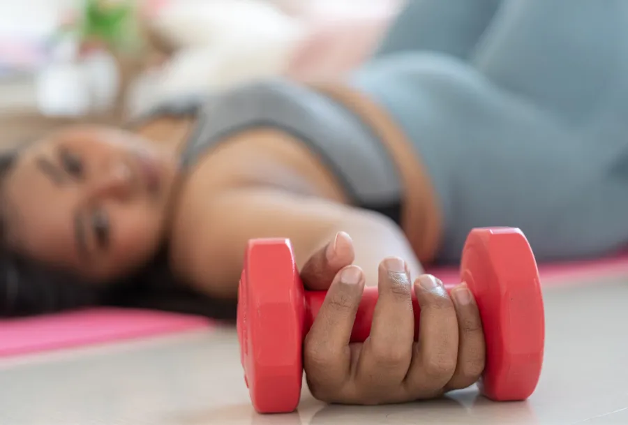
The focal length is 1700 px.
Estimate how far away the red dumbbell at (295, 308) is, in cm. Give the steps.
Endpoints: (236, 328), (544, 312)
Real size ~ 12.9 cm
Apparent size = sqrt((544 - 236)**2 + (328 - 312)**2) = 308 px
Depth = focal length * real size / apparent size = 1700 * 12.9 / 308 = 71.2 cm
